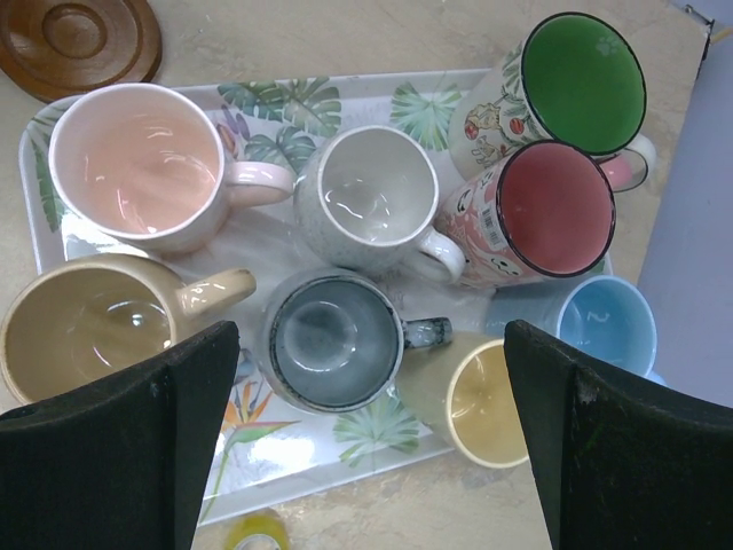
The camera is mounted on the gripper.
Q: I'm about to grab the red-lined mug at 533,220. How wide is it? Reply in plain English.
A: The real-world width of the red-lined mug at 533,220 is close to 10.1 cm.
Q: depth of the green-lined mug at 570,86
Reply in plain English.
A: The z-distance from the camera to the green-lined mug at 570,86 is 35.2 cm.
